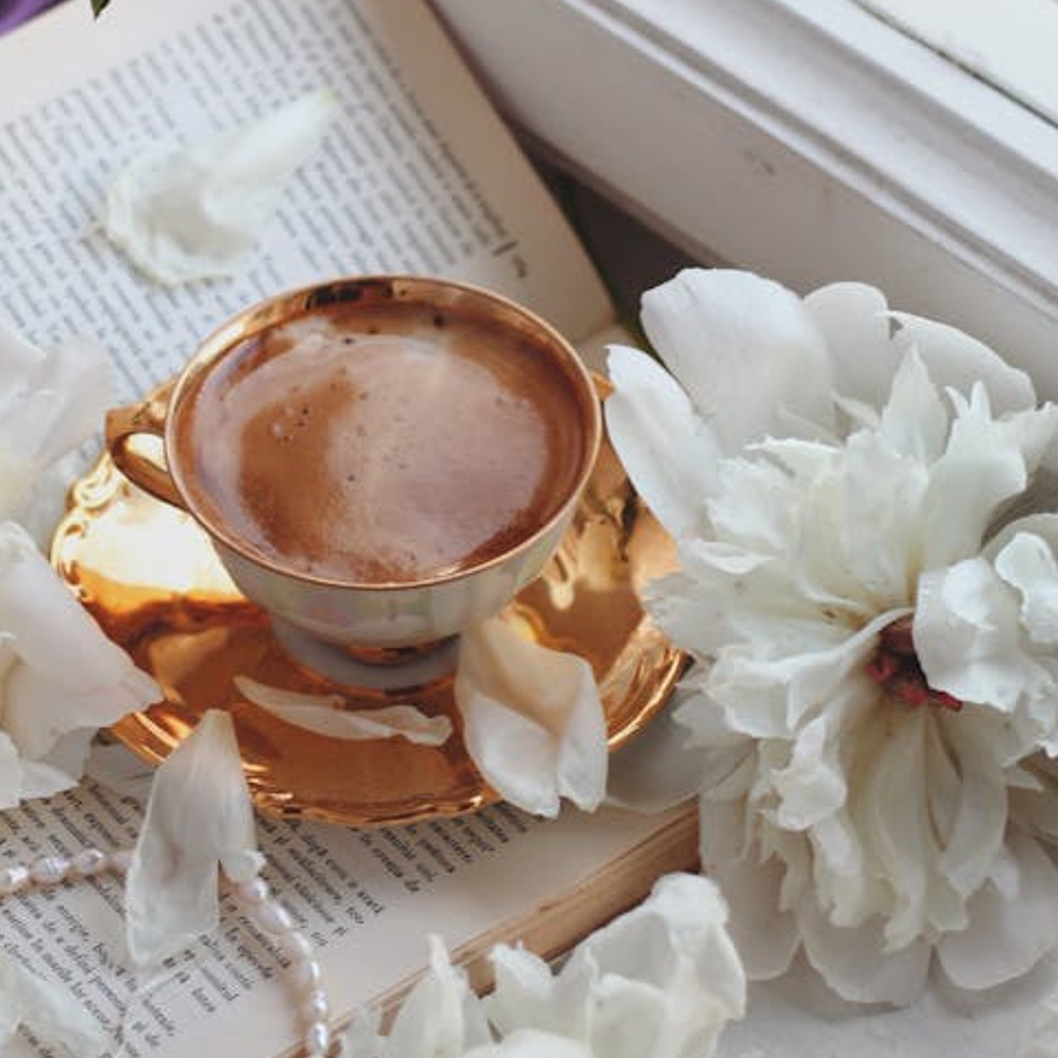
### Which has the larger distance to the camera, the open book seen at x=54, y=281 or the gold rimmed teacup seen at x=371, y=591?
Comparing the open book seen at x=54, y=281 with the gold rimmed teacup seen at x=371, y=591, the object at greater depth is the open book.

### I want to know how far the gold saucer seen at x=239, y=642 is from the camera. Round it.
The gold saucer seen at x=239, y=642 appears at a camera distance of 30 inches.

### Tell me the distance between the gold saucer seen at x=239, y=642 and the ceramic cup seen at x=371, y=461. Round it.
A straight line from the gold saucer seen at x=239, y=642 to the ceramic cup seen at x=371, y=461 would be 2 inches long.

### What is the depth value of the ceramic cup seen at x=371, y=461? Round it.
Along the camera's viewing axis, the ceramic cup seen at x=371, y=461 is 28 inches out.

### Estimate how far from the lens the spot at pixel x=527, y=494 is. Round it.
The image puts the spot at pixel x=527, y=494 at a depth of 28 inches.

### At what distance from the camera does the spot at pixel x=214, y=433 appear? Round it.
In this image, the depth of the spot at pixel x=214, y=433 is roughly 29 inches.

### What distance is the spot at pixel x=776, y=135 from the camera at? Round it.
The spot at pixel x=776, y=135 is at a depth of 31 inches.

